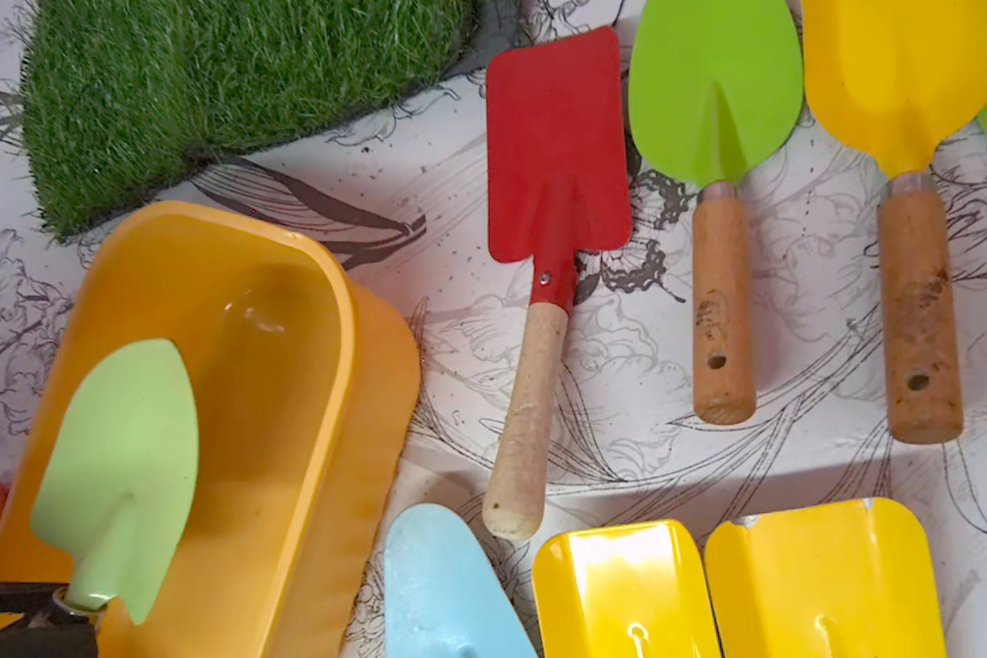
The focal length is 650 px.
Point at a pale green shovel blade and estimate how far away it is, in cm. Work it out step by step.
Position in the image: (114, 498)
Endpoints: (78, 606), (167, 340)
Span in the image = sqrt((167 - 78)**2 + (606 - 340)**2) = 280 px
Actual span ~ 9.5 cm
Distance from the camera = focal length * actual span / span in the image = 650 * 9.5 / 280 = 22.1 cm
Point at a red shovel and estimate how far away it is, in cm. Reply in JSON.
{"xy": [553, 87], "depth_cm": 28.6}
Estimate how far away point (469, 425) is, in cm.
29.4
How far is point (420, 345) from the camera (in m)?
0.309
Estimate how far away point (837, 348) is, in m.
0.245
